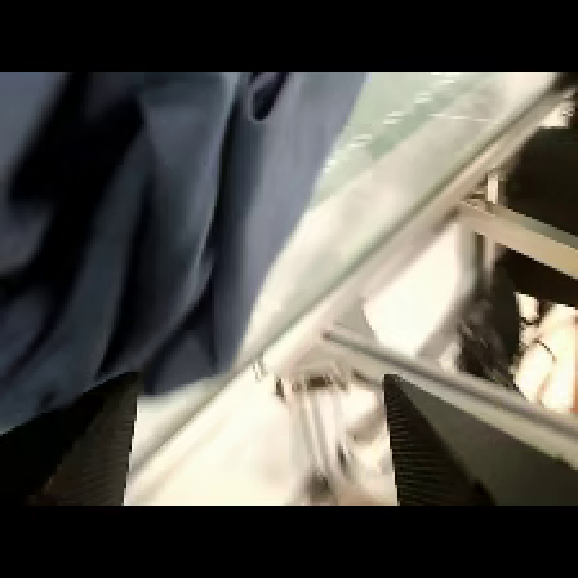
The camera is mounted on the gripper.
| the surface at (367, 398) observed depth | 42 centimetres |
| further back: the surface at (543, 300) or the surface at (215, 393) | the surface at (543, 300) |
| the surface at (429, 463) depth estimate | 10 centimetres |
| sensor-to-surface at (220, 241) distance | 28 centimetres |
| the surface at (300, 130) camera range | 31 centimetres |
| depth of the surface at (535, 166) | 49 centimetres |
